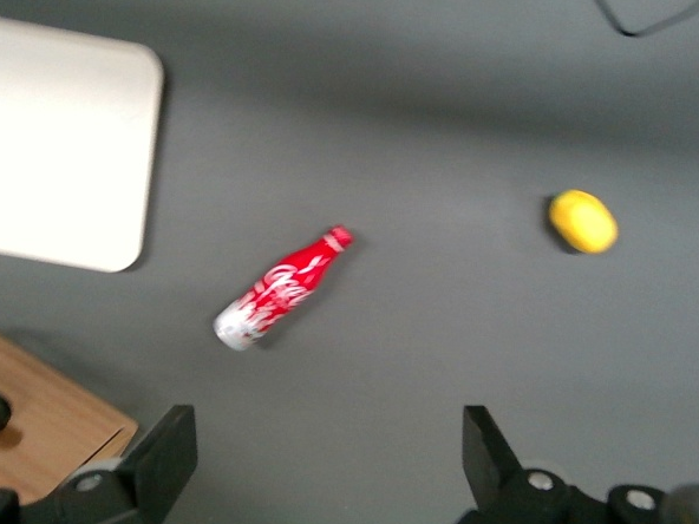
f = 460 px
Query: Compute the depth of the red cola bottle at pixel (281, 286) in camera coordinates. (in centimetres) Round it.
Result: Roughly 53 cm.
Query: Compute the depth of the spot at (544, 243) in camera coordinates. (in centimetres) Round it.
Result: Roughly 56 cm.
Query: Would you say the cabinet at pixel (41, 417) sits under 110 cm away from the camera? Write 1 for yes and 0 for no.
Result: 1
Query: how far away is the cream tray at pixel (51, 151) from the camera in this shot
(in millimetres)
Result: Around 546 mm.
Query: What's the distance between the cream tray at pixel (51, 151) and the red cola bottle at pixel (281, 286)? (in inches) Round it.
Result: My estimate is 13 in.
